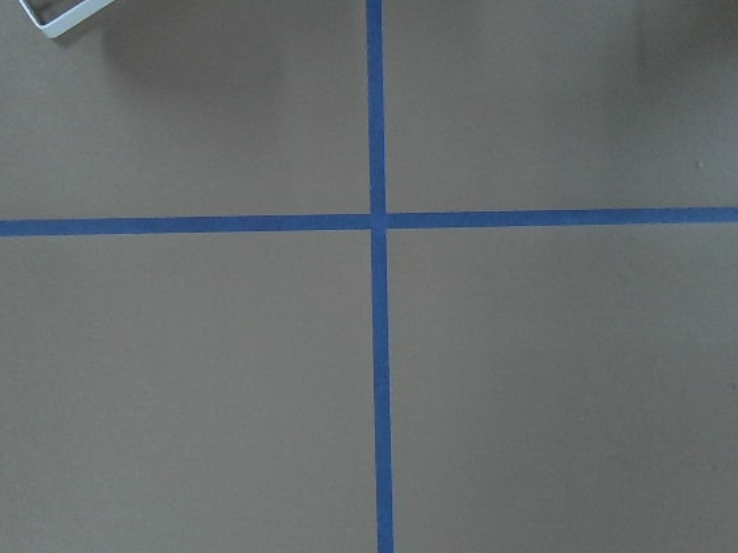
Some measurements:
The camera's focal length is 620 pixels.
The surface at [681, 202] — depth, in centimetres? Estimated at 39.6 centimetres.
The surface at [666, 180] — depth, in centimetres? Estimated at 39.6 centimetres.
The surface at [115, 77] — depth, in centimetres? Estimated at 38.2 centimetres.
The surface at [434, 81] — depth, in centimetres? Estimated at 39.2 centimetres.
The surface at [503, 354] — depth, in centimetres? Estimated at 38.5 centimetres.
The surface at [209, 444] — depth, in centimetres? Estimated at 37.3 centimetres.
